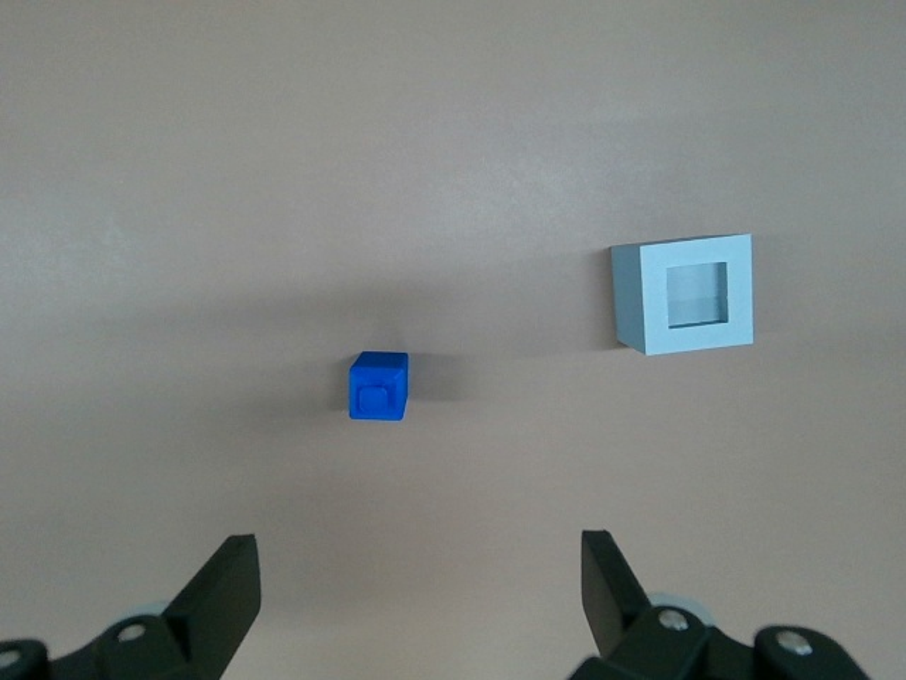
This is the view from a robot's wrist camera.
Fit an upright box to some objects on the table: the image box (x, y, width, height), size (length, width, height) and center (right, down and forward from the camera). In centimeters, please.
1. blue cube: [348, 351, 61, 70], [4.8, 4.8, 8.0], [-6.4, 3.8, 49.0] cm
2. light blue hollow block: [612, 234, 141, 120], [9.8, 9.1, 7.9], [19.6, -4.3, 48.1] cm

